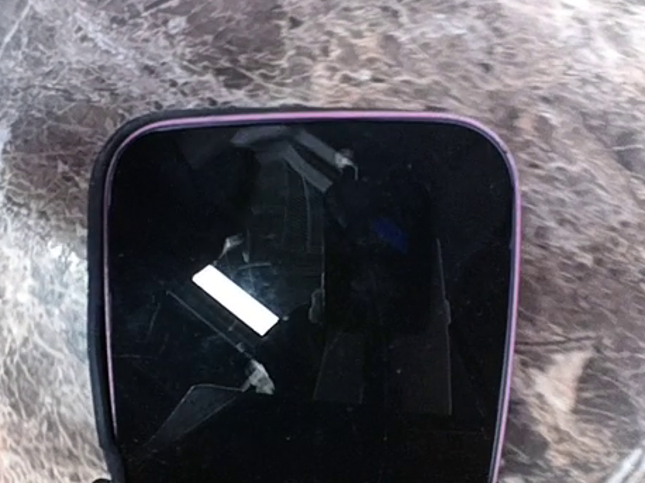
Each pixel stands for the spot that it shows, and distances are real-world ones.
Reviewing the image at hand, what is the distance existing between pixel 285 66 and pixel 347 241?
0.156 feet

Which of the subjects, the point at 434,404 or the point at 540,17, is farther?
the point at 540,17

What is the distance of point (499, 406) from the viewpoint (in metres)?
0.082

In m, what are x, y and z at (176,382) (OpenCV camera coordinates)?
(-0.026, 0.025, 0.082)

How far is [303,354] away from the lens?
8.3cm

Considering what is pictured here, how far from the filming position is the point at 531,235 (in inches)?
3.98

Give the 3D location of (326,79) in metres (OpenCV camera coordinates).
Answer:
(0.001, -0.037, 0.105)

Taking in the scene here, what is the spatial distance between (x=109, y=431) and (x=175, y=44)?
89mm

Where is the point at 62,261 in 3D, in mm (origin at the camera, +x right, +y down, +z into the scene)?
(-63, 4, 106)

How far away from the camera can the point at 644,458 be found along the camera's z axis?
0.315ft

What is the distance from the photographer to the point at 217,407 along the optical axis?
0.082 metres

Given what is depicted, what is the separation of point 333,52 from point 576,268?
0.074 meters

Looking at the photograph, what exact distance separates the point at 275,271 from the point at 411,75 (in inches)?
2.19

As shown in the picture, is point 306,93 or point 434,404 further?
point 306,93

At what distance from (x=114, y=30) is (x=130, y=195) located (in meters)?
0.056

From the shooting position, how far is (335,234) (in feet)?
0.274

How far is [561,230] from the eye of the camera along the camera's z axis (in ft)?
0.330

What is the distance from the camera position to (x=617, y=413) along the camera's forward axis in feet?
0.320

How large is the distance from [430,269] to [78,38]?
10.5cm

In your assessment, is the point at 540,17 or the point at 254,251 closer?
the point at 254,251

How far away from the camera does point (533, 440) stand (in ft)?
0.322
